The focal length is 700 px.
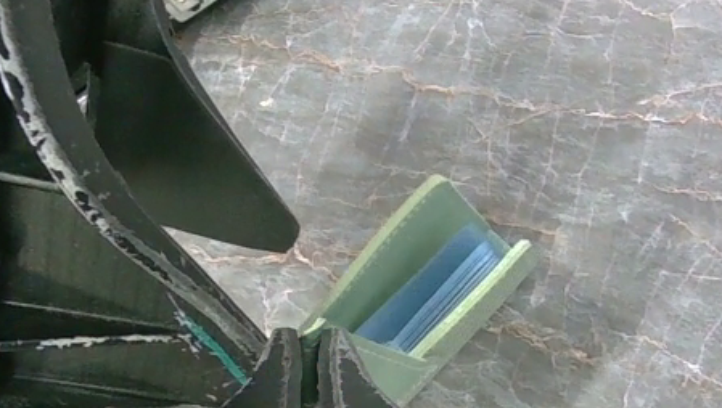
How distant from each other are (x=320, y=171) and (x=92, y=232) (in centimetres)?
17.6

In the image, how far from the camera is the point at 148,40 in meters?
0.21

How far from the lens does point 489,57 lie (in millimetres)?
294

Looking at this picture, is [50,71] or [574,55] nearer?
[50,71]

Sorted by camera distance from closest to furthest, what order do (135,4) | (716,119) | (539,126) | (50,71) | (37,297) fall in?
1. (50,71)
2. (37,297)
3. (135,4)
4. (716,119)
5. (539,126)

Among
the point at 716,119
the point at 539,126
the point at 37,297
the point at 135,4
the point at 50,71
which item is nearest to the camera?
the point at 50,71

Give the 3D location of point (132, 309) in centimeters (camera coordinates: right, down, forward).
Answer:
(-5.2, 2.4, 15.3)

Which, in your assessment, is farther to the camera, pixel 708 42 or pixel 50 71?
pixel 708 42

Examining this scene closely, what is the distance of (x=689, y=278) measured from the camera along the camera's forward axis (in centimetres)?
23.0

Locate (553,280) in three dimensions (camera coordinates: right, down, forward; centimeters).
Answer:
(6.8, 2.8, 25.0)

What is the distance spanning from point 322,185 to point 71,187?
18.7 centimetres

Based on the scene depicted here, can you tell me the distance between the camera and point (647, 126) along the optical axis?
255 mm

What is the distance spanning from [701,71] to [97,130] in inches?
8.18

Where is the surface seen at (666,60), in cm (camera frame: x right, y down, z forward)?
(10.9, -5.1, 26.0)

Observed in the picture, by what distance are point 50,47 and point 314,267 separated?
0.611ft

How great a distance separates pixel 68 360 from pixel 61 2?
0.09 m

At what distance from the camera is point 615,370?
0.755 ft

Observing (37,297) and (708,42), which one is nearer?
(37,297)

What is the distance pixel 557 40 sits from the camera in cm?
28.3

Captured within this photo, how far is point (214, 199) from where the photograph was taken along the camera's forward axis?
0.24 metres

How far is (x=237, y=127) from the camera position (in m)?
0.35

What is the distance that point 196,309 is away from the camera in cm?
15.4
